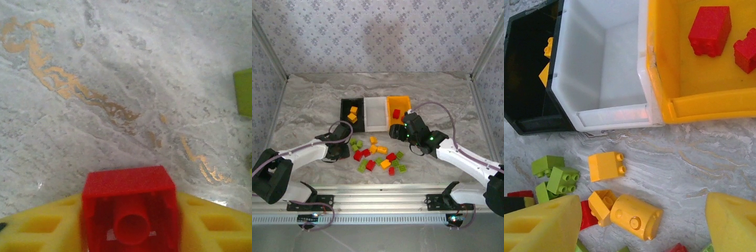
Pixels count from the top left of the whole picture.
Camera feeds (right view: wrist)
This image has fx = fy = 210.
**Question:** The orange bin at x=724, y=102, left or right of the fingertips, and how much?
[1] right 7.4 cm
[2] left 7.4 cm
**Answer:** 1

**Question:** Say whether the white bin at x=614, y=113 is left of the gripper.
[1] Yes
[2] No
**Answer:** 1

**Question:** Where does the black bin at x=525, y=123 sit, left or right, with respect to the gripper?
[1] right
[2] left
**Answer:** 2

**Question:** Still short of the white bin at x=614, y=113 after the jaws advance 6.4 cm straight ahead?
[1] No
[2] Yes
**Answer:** 2

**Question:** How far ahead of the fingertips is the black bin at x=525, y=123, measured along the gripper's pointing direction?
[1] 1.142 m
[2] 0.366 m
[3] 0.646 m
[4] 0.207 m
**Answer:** 4

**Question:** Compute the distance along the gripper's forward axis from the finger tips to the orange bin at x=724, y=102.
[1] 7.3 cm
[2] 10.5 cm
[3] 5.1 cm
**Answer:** 2

